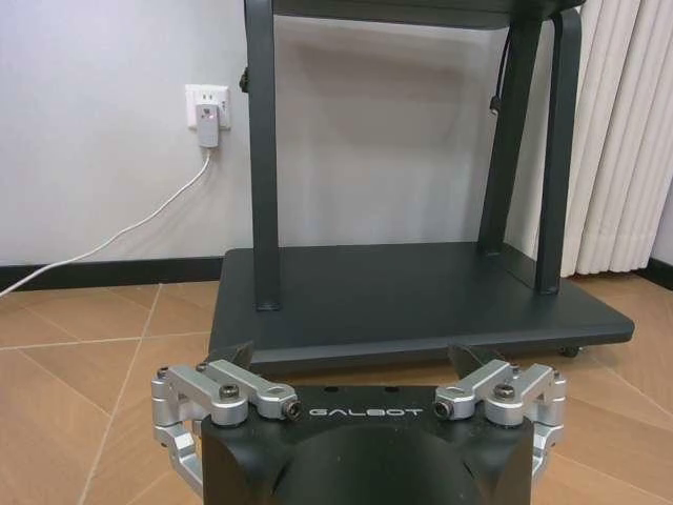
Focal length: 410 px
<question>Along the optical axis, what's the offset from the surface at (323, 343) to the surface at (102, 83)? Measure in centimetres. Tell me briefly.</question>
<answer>Estimated 19.1 centimetres.</answer>
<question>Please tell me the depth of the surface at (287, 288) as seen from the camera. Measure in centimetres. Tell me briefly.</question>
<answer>Around 76.1 centimetres.</answer>
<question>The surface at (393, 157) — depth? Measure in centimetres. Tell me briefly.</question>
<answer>Somewhere near 97.3 centimetres.</answer>
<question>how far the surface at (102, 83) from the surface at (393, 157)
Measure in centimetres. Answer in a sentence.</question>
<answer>That's roughly 62.9 centimetres.</answer>
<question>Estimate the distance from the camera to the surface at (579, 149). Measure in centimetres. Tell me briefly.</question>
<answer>88.9 centimetres or so.</answer>
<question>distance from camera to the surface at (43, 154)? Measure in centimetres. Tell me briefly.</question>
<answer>Close to 81.6 centimetres.</answer>
